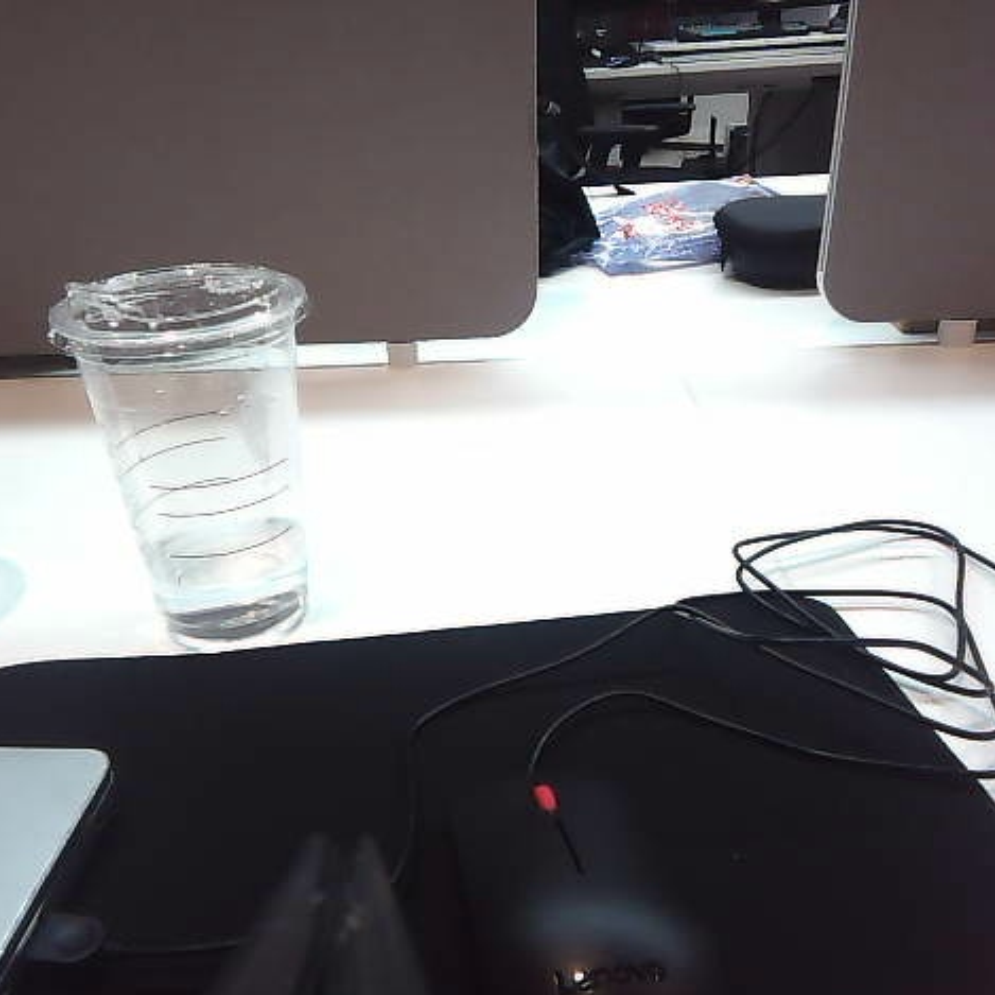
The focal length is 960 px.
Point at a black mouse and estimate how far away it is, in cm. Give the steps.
Location: (582, 928)
Edge pixels: (467, 899), (679, 899)
Span in pixels = 679 − 467 = 212 px
True span ≈ 5.7 cm
Distance from the camera = focal length × true span ÷ span in pixels = 960 × 5.7 ÷ 212 = 25.8 cm
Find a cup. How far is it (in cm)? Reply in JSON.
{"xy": [185, 348], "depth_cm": 33.9}
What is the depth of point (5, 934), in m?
0.258
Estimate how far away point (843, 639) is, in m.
0.377
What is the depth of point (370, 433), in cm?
61.1
